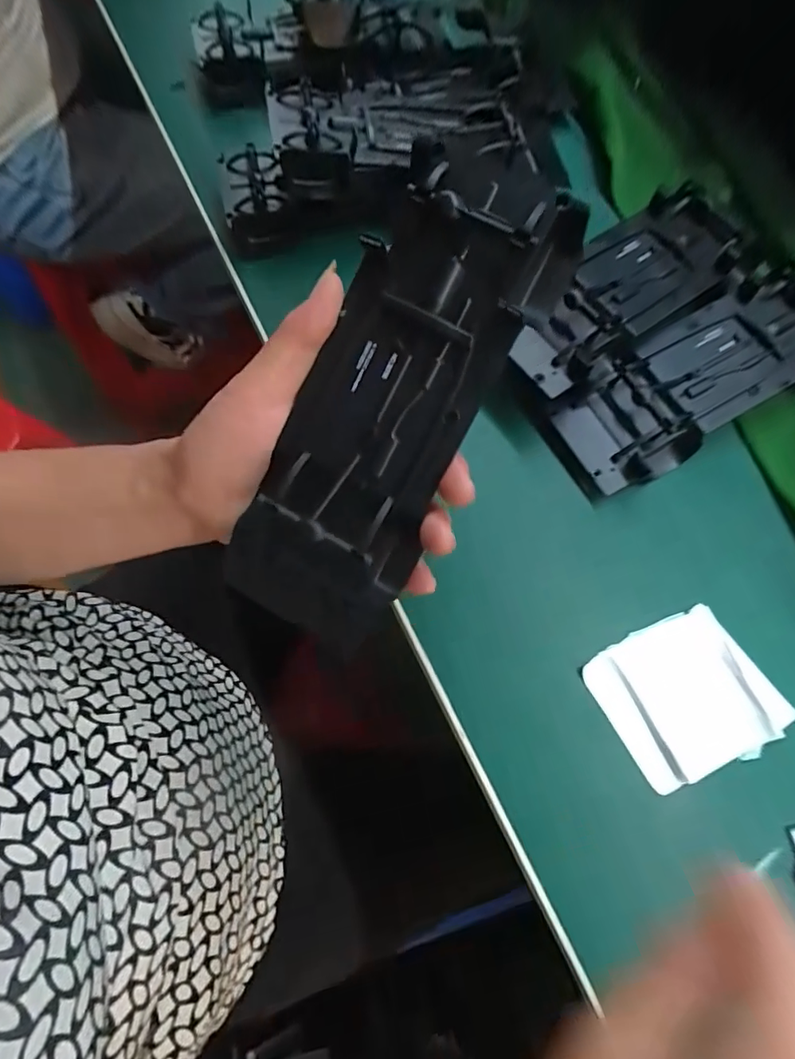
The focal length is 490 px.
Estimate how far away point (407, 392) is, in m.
0.180
